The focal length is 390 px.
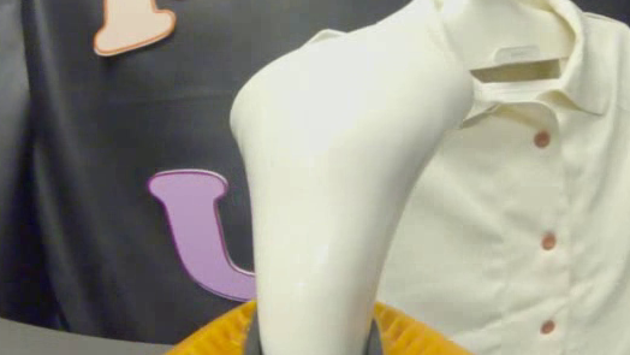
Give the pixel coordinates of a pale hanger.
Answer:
[495,5]

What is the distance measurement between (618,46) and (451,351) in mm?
357

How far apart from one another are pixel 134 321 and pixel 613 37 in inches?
35.08

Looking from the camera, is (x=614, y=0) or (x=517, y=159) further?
(x=614, y=0)

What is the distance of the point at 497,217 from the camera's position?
0.27 meters

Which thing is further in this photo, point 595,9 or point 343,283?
point 595,9

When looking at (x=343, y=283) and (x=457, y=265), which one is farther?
(x=457, y=265)

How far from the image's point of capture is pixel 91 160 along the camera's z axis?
2.038 feet

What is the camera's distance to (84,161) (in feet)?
2.04

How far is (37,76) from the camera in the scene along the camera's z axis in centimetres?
57.7

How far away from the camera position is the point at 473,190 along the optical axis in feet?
0.88

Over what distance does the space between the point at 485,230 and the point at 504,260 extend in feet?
0.11

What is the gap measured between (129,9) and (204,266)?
530 mm

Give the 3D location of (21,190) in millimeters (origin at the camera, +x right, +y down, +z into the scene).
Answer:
(-531, 46, 571)

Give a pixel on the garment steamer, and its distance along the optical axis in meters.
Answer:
(327,203), 0.112 meters

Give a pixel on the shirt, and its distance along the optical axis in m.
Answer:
(562,216), 0.261 m

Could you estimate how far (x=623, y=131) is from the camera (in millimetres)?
267

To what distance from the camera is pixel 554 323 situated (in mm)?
263

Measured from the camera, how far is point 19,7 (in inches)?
21.54

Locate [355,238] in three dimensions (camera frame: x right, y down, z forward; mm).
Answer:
(11, 20, 111)
